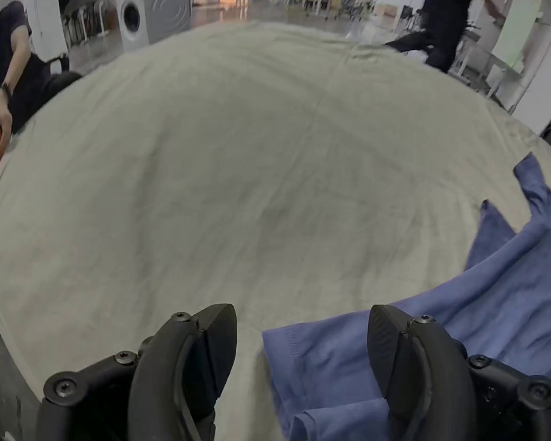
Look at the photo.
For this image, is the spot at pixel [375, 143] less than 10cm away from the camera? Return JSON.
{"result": false}

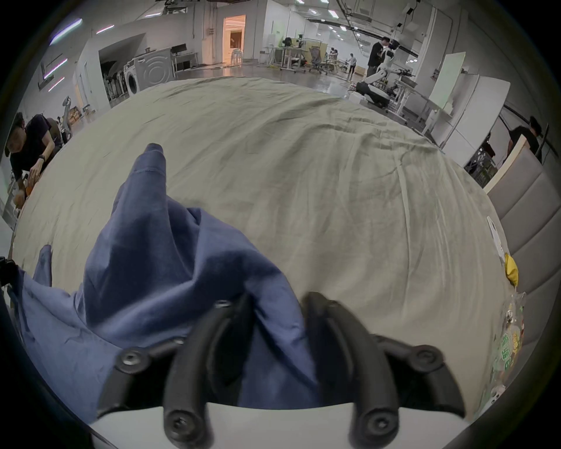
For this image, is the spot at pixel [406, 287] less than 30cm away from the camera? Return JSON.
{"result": true}

